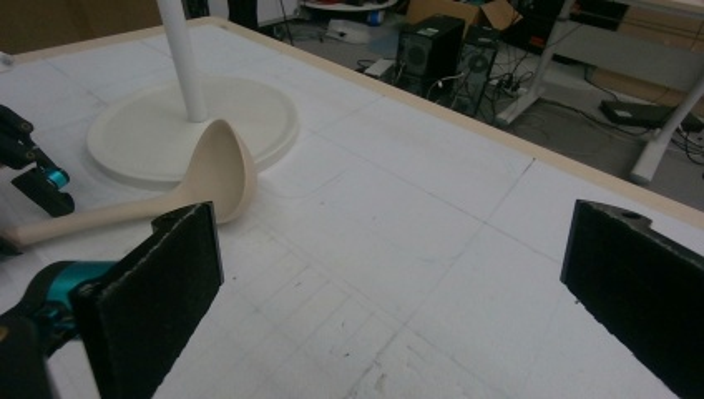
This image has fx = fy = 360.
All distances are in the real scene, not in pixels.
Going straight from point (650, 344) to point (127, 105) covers 46.7 cm.
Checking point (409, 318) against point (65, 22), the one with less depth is point (409, 318).
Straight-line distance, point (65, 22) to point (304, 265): 192.3 cm.
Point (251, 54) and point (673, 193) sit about 164.1 cm from each other.
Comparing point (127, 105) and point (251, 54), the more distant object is point (251, 54).
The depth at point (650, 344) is 6.9 cm.
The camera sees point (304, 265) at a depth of 26.2 cm.
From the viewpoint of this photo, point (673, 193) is 138.4 cm away.
